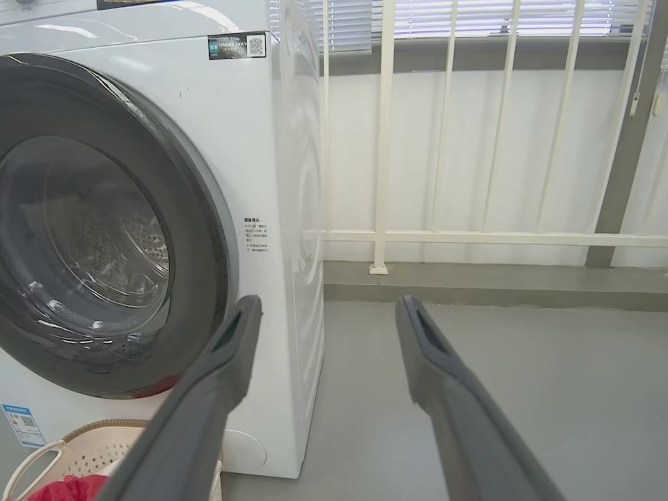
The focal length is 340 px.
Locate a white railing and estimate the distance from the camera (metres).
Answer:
(498, 237), 1.222 metres

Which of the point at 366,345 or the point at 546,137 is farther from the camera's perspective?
the point at 546,137

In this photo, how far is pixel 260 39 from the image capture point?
0.36m

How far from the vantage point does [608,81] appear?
1116 mm

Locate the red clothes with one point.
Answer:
(64, 491)

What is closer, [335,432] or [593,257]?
[335,432]

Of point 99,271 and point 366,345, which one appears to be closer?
point 99,271

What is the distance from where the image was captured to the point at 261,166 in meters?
0.41

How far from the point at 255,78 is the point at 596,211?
129.6cm

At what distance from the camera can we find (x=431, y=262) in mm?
1388

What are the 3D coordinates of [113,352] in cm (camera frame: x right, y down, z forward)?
(-32.9, 15.2, 48.7)

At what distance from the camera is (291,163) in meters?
0.47

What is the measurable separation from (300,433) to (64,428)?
44.1 centimetres

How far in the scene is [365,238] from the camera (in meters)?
1.22

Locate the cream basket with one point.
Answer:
[74,445]

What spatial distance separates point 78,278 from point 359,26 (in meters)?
1.05

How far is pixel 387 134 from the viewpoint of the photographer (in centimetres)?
111.3

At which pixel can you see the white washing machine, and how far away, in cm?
[284, 175], 43.4 cm

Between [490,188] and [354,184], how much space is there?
475 millimetres

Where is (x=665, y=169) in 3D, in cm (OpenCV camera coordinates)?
(109.9, -26.9, 114.1)

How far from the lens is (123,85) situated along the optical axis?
1.207ft
